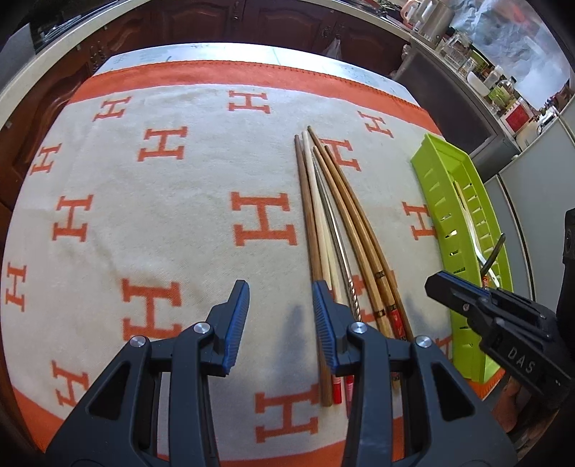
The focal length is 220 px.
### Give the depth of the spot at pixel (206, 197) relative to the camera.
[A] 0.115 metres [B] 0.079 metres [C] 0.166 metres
C

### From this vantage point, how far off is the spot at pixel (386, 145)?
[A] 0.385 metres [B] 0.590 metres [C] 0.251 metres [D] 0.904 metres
C

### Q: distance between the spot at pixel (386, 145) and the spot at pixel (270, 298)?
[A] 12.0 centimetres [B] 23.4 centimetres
B

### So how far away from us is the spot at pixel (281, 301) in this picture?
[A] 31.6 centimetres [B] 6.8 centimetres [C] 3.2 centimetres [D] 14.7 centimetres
D

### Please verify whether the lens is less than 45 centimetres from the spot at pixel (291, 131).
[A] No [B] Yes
B

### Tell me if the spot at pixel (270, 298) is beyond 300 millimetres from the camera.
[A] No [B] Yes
A

